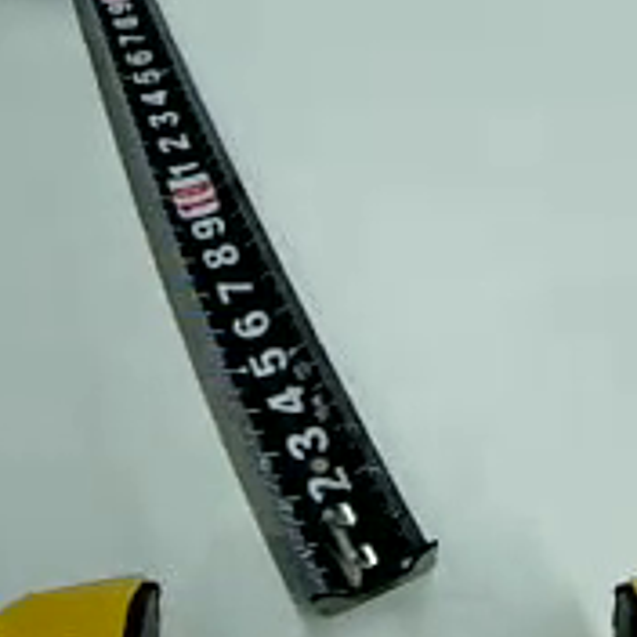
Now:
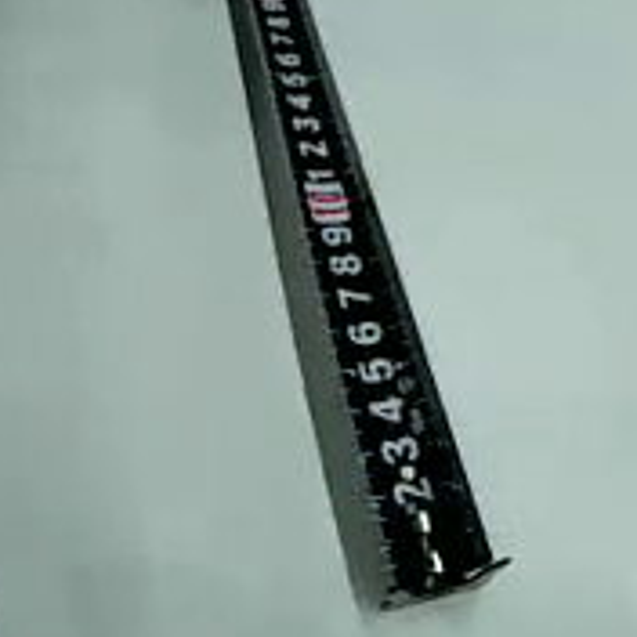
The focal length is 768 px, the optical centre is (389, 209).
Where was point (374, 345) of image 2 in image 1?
[262, 335]
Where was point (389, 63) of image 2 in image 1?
[247, 35]
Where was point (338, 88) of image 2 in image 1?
[193, 75]
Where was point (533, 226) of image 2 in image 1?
[420, 169]
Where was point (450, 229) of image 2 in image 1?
[332, 192]
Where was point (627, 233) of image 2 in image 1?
[525, 154]
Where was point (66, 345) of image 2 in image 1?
out of view
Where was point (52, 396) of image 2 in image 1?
out of view
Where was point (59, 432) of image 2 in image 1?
out of view
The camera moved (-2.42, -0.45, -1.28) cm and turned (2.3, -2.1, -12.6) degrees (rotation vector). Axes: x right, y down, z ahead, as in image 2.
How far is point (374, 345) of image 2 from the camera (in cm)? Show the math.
Match in image 1: (262, 335)
Lens distortion: small
Corrected for the turn = (262, 335) rotated by (-2.3, 2.1, 12.6) degrees = (262, 338)
Parallax in x = 262 - 374 = -112 px
Pixels from centre = 262 - 389 = -127 px
Depth = (focal length * move right - pixels from centre * move ahead) / parallax = (768 * (-2.42) - (-127) * (-1.28)) / (-112) = (-1858.56 - 162.56) / (-112) = -2021.12 / (-112) = 18.0 cm
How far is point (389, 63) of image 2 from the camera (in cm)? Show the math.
Match in image 1: (247, 35)
Lens distortion: small
Corrected for the turn = (247, 35) rotated by (-2.3, 2.1, 12.6) degrees = (314, 44)
Parallax in x = 314 - 389 = -75 px
Pixels from centre = 314 - 389 = -75 px
Depth = (focal length * move right - pixels from centre * move ahead) / parallax = (768 * (-2.42) - (-75) * (-1.28)) / (-75) = (-1858.56 - 96) / (-75) = -1954.56 / (-75) = 26.1 cm
